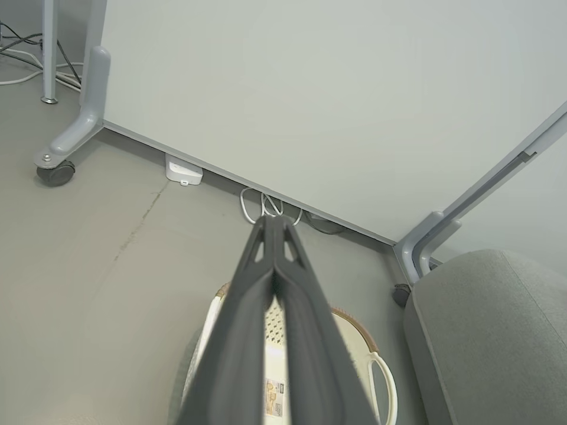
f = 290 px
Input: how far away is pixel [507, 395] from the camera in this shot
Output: 0.449 metres.
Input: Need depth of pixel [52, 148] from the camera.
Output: 0.562 metres.
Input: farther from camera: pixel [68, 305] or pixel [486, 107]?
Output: Pixel [486, 107] is deeper.
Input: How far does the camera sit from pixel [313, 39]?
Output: The depth is 0.563 metres.
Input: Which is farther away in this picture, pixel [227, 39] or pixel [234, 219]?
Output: Pixel [234, 219], by depth.
